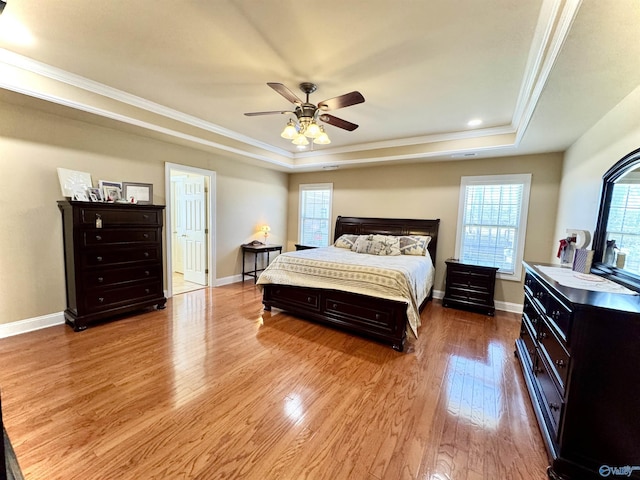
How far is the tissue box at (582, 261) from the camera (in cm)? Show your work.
Edges: (585, 248), (580, 272)
Physical size ≈ 21.3 cm
Apparent size = √((585 - 580)² + (272 - 248)²) = 25 px
Focal length ≈ 280 px
Distance from the camera = focal length · physical size / apparent size = 280 · 21.3 / 25 = 238.6 cm
